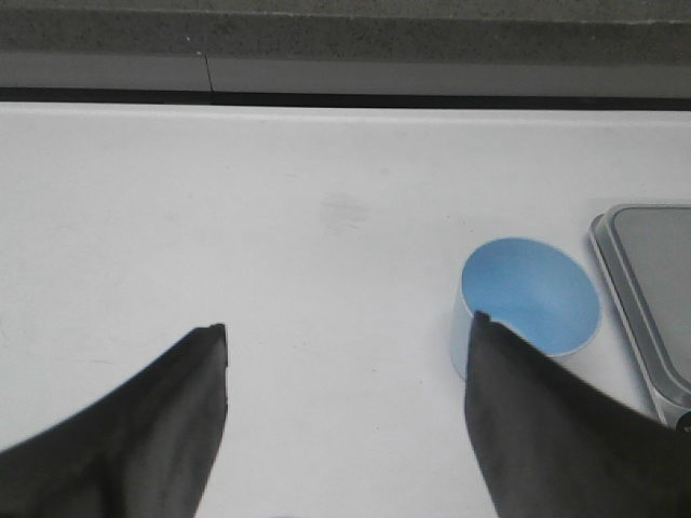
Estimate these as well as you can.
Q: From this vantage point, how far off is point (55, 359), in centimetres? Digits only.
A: 34.1
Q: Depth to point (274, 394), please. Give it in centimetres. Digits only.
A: 33.3
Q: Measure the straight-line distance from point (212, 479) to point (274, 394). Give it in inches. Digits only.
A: 2.3
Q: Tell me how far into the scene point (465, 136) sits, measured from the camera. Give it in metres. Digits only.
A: 0.489
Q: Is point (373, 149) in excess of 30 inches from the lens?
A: no
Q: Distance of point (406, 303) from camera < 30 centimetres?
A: no
